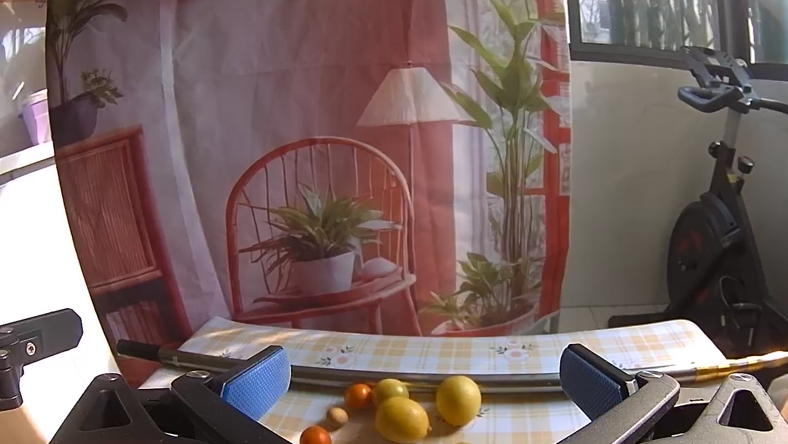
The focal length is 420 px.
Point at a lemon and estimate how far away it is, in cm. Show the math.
Position in the image: (458, 397)
Edges: (435, 401), (480, 401)
Size in the image = 480 - 435 = 45 px
Physical size: about 5.4 cm
Distance = focal length * physical size / size in the image = 420 * 5.4 / 45 = 50.4 cm
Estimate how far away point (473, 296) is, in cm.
108.5
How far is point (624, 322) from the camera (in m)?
1.437
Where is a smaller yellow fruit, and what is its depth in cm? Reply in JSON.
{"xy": [390, 387], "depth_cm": 49.7}
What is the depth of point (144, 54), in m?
0.569
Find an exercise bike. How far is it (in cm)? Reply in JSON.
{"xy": [717, 289], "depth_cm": 76.8}
